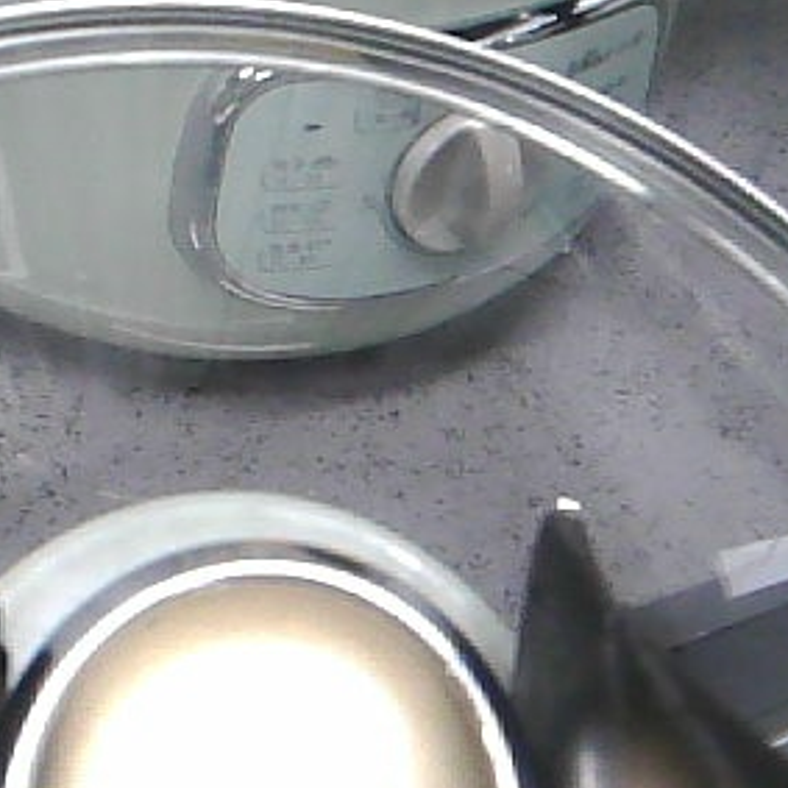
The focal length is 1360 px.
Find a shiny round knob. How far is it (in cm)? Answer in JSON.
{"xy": [458, 179], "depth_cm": 29.3}
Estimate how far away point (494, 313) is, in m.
0.393
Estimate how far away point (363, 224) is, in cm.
30.0
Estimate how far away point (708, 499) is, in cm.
35.5
